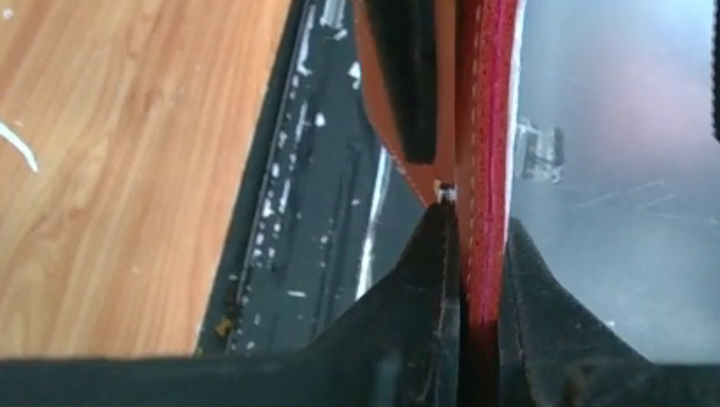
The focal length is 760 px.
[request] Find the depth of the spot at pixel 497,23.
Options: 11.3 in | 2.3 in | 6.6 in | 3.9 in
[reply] 3.9 in
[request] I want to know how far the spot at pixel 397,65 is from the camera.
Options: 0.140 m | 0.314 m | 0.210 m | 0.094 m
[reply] 0.094 m
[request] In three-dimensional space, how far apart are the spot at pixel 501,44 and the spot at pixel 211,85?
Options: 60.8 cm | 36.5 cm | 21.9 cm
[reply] 36.5 cm
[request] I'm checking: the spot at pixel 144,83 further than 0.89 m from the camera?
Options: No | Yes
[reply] No
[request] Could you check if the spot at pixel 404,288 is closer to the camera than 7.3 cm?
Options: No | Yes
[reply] No
